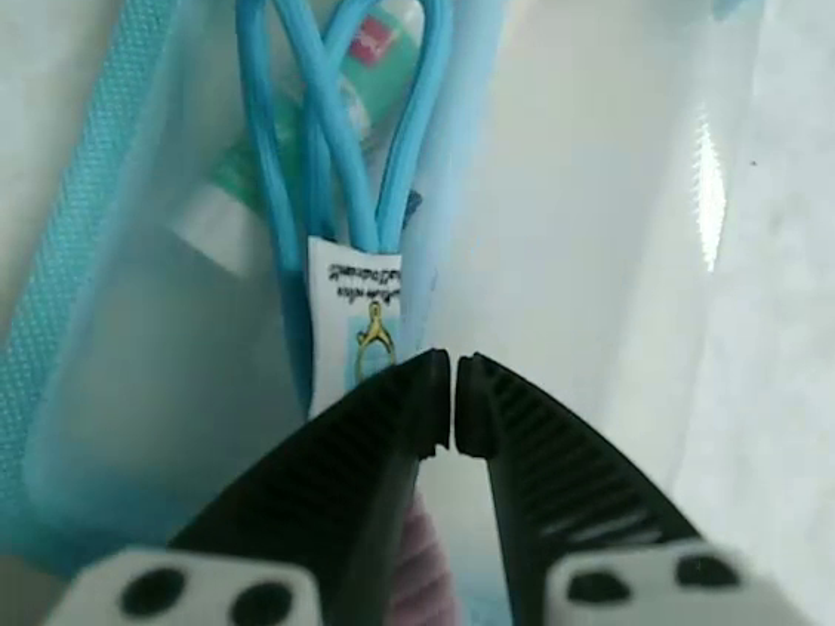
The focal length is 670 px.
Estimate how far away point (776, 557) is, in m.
0.177
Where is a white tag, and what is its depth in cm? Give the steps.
Pixel: (353, 284)
Edges: (314, 327), (398, 327)
Span in pixels = 398 - 314 = 84 px
Actual span ≈ 1.6 cm
Distance from the camera = focal length · actual span / span in pixels = 670 · 1.6 / 84 = 12.8 cm
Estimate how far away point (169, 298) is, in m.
0.154
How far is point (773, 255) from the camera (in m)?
0.183
